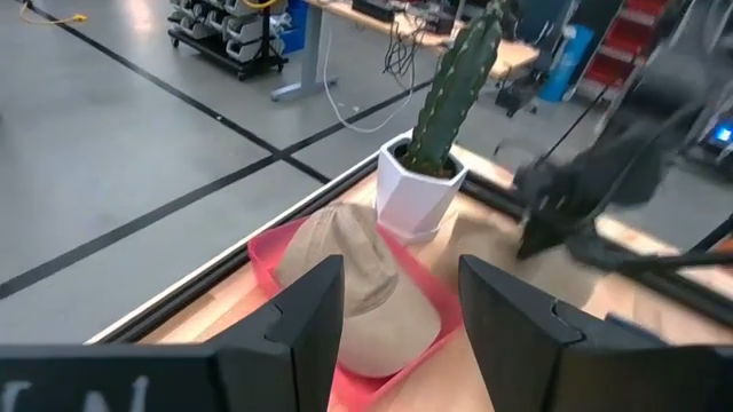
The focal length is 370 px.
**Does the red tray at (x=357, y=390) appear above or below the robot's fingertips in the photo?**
Below

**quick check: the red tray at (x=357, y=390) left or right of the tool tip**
Left

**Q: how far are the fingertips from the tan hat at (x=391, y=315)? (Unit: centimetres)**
Around 33.0cm

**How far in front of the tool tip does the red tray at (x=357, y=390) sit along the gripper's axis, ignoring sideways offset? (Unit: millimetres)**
Around 235mm

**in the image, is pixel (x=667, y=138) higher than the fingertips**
Yes

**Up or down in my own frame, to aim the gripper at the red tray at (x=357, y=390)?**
Down

